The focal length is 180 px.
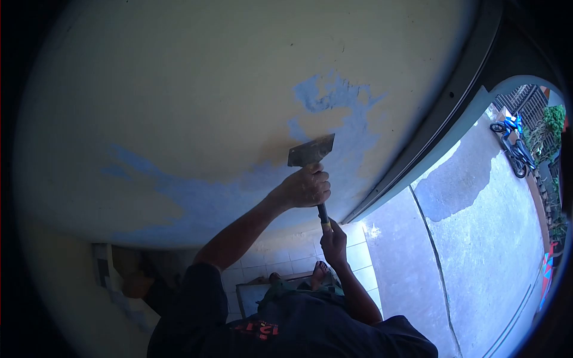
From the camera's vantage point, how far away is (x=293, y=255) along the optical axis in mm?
2073

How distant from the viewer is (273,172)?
0.451 m

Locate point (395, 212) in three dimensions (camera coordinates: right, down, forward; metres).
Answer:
(1.407, 0.518, 2.206)

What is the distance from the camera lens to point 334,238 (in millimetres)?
433

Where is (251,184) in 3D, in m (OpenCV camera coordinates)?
(-0.116, 0.027, 0.498)

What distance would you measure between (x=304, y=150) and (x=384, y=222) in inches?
89.08

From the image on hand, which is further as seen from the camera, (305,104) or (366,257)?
(366,257)

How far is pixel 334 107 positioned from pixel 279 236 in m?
2.093

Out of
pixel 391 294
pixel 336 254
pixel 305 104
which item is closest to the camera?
pixel 305 104

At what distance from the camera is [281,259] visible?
2.067m

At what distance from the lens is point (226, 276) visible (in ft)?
6.412

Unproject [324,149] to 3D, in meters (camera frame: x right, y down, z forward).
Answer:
(0.063, -0.051, 0.369)

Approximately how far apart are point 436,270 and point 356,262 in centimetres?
138.8

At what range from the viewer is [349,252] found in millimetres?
1928

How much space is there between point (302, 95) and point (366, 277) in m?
2.204

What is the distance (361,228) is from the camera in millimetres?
2067

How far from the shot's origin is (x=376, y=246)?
205.4 cm

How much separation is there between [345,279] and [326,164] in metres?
0.321

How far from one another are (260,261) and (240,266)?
0.898 ft

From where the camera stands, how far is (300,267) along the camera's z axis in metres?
1.998

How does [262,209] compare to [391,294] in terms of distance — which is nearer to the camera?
[262,209]

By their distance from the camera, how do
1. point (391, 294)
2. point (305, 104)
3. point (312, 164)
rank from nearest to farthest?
point (305, 104) → point (312, 164) → point (391, 294)

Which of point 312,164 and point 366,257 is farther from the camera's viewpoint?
point 366,257
